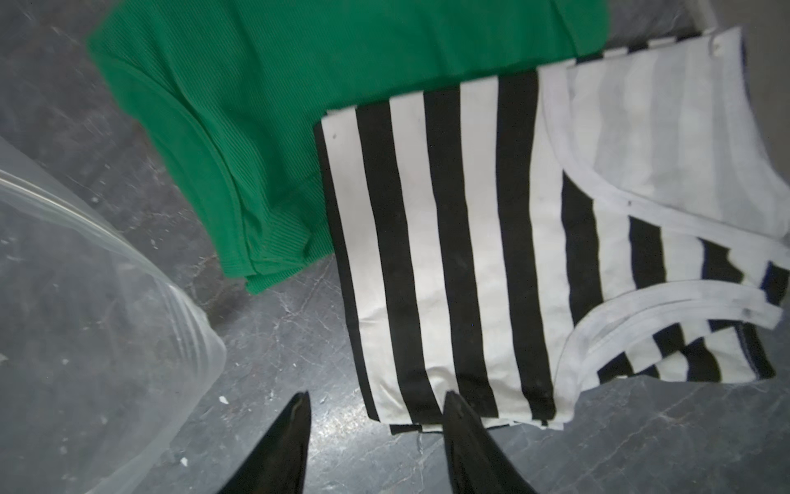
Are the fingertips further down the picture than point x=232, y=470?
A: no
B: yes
A
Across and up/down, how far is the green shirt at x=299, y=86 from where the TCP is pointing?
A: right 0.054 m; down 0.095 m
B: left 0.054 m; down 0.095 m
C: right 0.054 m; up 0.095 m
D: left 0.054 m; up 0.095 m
D
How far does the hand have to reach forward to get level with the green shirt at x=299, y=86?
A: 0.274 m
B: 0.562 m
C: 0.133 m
C
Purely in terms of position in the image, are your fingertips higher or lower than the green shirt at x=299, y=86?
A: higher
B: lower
B
